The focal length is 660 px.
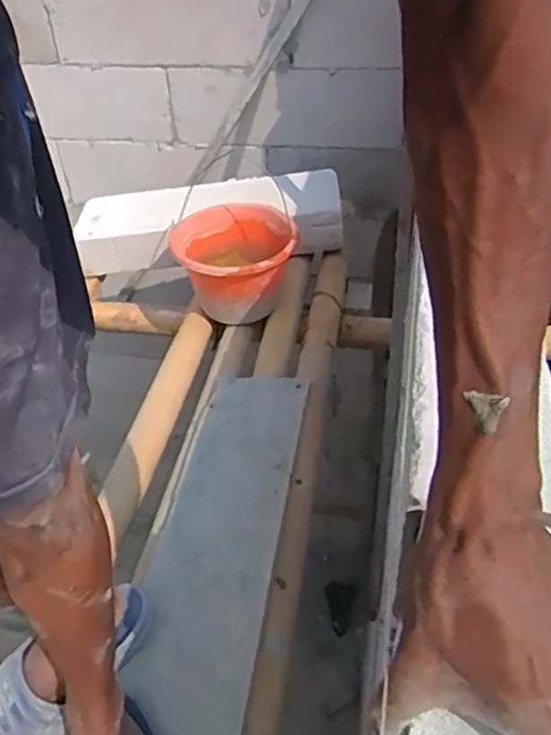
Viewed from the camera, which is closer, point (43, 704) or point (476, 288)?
point (476, 288)

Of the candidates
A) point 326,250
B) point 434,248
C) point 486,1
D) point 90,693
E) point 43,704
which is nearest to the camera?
point 486,1

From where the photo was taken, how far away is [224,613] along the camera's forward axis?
33.98 inches

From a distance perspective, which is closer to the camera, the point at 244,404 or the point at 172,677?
the point at 172,677

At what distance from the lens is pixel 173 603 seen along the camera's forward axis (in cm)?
87.8

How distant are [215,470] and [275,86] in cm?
102.7

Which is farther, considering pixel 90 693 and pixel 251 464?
pixel 251 464

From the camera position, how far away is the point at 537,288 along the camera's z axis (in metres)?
0.284

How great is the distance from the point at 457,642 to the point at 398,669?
0.118ft

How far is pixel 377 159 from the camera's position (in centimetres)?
162.2

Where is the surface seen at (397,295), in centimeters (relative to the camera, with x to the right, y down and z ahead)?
(21.4, -12.6, 115.9)

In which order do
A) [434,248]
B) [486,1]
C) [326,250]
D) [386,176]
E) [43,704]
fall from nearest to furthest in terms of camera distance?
[486,1], [434,248], [43,704], [326,250], [386,176]

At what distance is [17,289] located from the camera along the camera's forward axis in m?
0.399

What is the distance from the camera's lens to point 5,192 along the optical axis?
38.0 centimetres

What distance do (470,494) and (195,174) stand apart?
161.1 cm

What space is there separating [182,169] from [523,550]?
162.4 centimetres

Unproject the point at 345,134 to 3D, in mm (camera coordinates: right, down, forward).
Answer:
(176, -583, 1646)

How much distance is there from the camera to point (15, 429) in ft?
1.373

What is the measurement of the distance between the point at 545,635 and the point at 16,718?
668 mm

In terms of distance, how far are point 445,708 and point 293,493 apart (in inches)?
26.69

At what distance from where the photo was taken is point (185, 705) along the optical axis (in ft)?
2.564

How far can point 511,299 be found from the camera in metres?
0.286

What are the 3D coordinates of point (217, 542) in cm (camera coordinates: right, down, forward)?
(-8.2, 24.7, 93.5)
